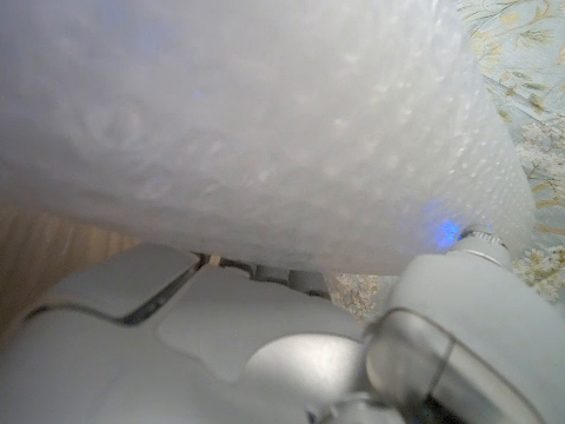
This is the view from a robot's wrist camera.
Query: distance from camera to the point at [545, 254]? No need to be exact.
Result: roughly 38 cm
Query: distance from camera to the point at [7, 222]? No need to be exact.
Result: roughly 11 cm
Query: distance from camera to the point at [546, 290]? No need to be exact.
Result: roughly 37 cm
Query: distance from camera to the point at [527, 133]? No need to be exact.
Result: roughly 45 cm
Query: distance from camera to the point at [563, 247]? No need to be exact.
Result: roughly 37 cm
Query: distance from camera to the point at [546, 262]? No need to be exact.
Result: roughly 38 cm
